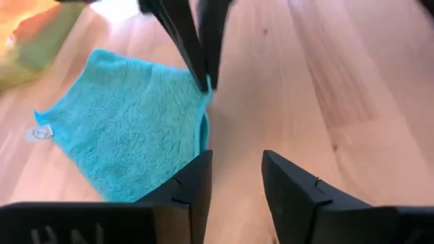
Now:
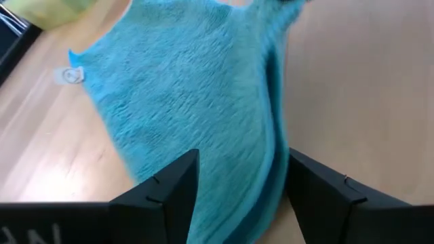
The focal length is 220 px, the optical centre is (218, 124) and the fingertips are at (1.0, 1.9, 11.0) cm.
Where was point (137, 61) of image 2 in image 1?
[97, 114]
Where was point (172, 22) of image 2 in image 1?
[120, 82]
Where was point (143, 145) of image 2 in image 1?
[111, 175]
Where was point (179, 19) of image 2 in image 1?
[125, 79]
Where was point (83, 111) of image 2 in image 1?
[58, 160]
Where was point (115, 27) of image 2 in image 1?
[74, 87]
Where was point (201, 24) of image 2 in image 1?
[142, 82]
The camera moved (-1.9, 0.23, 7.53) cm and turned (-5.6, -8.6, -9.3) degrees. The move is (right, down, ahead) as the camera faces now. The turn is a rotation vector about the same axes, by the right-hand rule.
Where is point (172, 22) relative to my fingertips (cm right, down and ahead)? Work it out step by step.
Match in image 1: (120, 82)
Lens distortion: small
Without the rotation = (120, 82) rotated by (5.6, 8.6, 9.3) degrees = (165, 50)
Disparity in y = 50 - 22 = 28 px
Pixels from centre = 50 - 124 = -74 px
Depth = (focal length * move down - pixels from centre * move ahead) / disparity = (220 * 0.23 - (-74) * 7.53) / 28 = (50.6 - (-557.22)) / 28 = 607.82 / 28 = 21.7 cm
Right of the camera = (x - centre x) * depth / focal length = (172 - 218) * 21.7 / 220 = -4.5 cm
Down from the camera = (y - centre y) * depth / focal length = (22 - 124) * 21.7 / 220 = -10.1 cm
From the fingertips = (right, down, depth) - fingertips = (-4.5, -10.1, 21.7) - (1.0, 1.9, 11.0) = (-5.5, -12.0, 10.7) cm
Between the fingers? no
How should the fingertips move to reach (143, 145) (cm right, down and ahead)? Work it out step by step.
Match in image 1: (111, 175)
Lens distortion: small
Without the rotation = (111, 175) rotated by (5.6, 8.6, 9.3) degrees = (146, 137)
Disparity in y = 137 - 145 = -8 px, too small to triangulate
Estimated depth: about 15.7 cm
Right of the camera = (x - centre x) * depth / focal length = (143 - 218) * 15.7 / 220 = -5.4 cm
Down from the camera = (y - centre y) * depth / focal length = (145 - 124) * 15.7 / 220 = 1.5 cm
From the fingertips = (right, down, depth) - fingertips = (-5.4, 1.5, 15.7) - (1.0, 1.9, 11.0) = (-6.4, -0.4, 4.7) cm
Between the fingers? no
